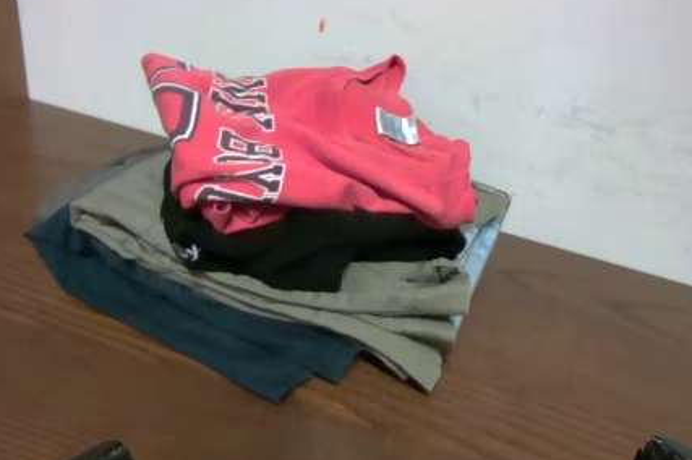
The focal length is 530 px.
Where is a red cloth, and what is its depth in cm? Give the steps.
Pixel: (279, 143)
Endpoints: (172, 143), (465, 143)
Span in the image = 465 - 172 = 293 px
Physical span ≈ 21.2 cm
Depth = focal length * physical span / span in the image = 530 * 21.2 / 293 = 38.3 cm
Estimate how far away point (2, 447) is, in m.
0.257
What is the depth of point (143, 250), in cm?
35.1
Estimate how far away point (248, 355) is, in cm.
33.4
